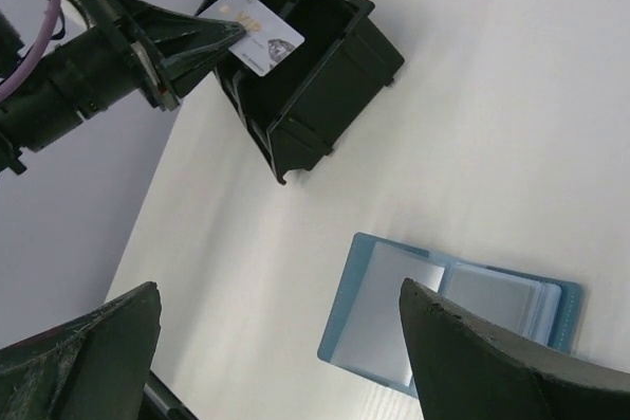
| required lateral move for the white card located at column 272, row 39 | left |
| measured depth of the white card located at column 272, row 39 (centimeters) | 35.3 |
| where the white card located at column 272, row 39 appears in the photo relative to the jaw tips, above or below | above |
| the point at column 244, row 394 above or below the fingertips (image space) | below |
